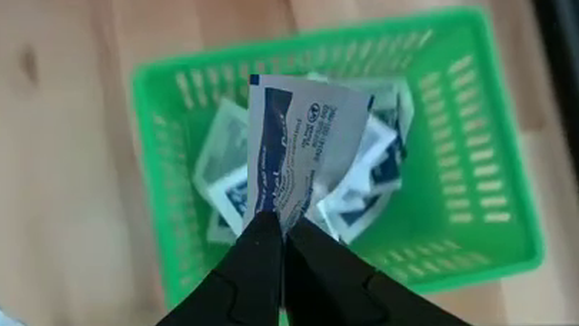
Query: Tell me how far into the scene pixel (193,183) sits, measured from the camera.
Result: 9.1 in
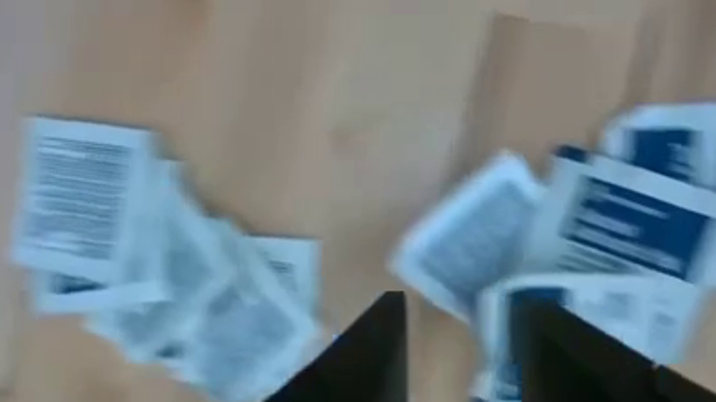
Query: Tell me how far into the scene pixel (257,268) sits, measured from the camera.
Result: 7.4 in
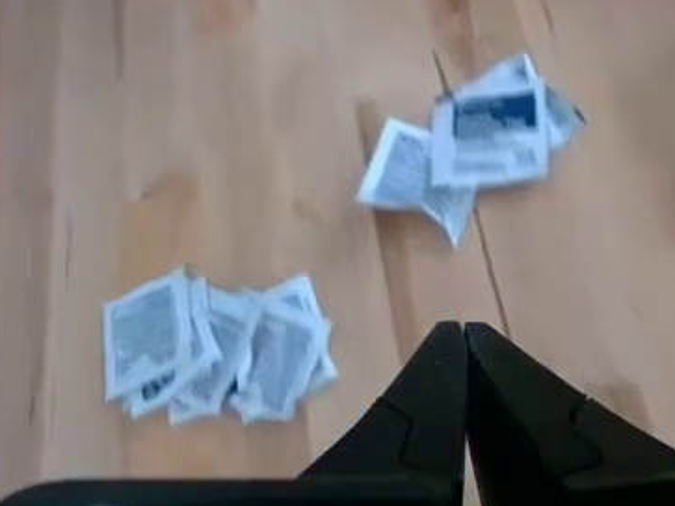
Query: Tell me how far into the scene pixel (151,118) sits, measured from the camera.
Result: 13.5 in
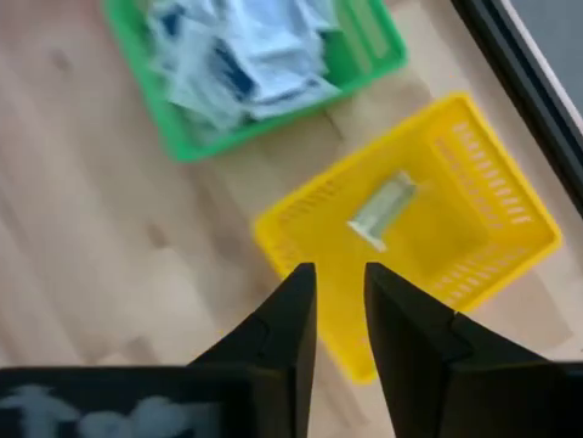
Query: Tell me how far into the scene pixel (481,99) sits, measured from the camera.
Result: 11.4 in
